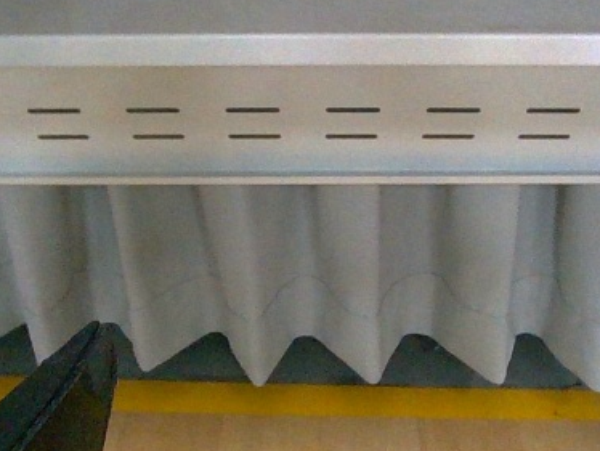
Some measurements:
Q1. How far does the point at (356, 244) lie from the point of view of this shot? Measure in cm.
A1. about 74.3 centimetres

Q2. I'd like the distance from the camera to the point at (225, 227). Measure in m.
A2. about 0.718 metres

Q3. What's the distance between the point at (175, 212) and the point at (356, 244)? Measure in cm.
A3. about 21.3 centimetres

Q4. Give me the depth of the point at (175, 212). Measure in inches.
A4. about 29.2 inches

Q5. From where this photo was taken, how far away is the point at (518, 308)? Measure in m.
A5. about 0.776 metres

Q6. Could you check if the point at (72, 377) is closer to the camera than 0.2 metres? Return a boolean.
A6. true

